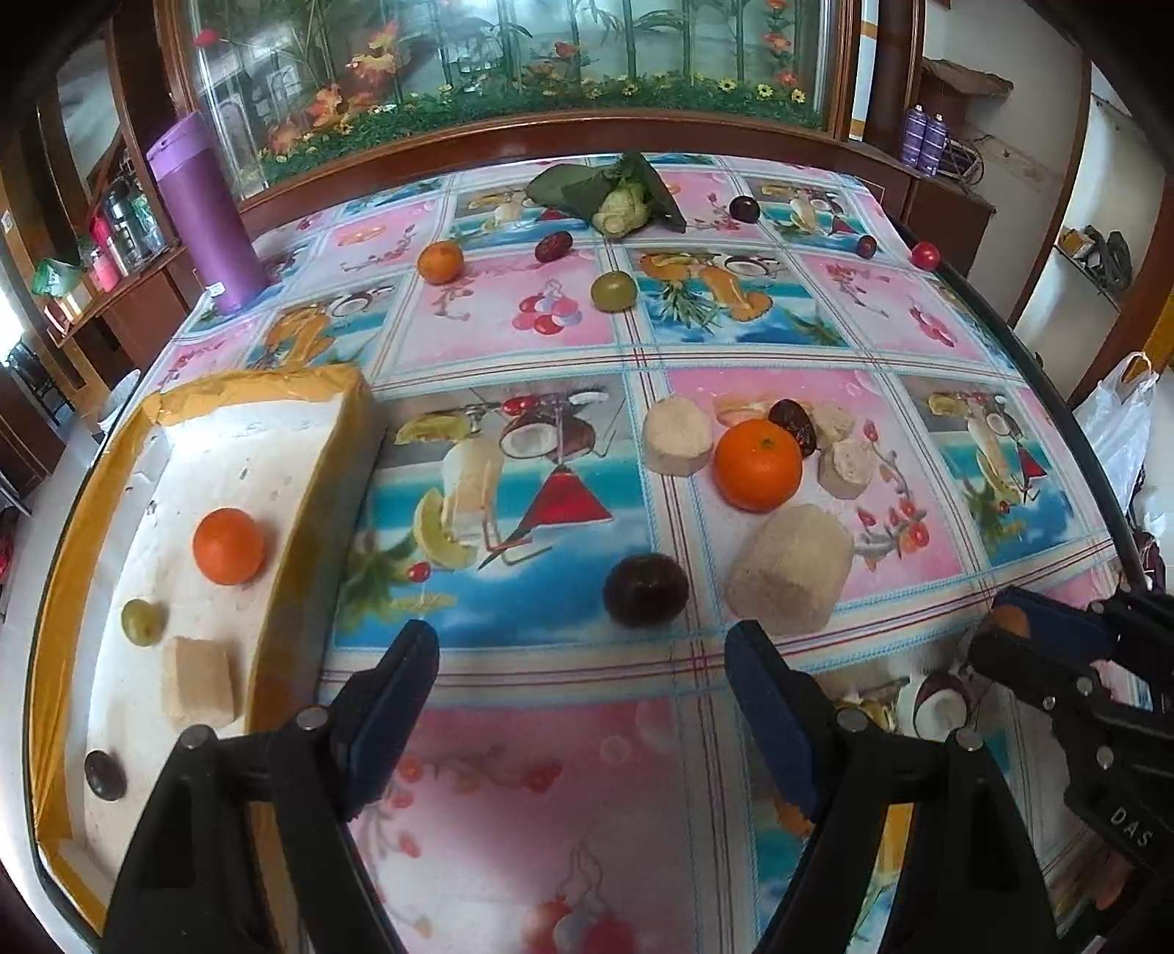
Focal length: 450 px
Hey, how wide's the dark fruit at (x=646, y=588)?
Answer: 2.7cm
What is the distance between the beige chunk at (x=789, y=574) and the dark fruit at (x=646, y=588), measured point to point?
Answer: 4.3cm
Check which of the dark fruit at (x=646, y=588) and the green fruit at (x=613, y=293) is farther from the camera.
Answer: The green fruit
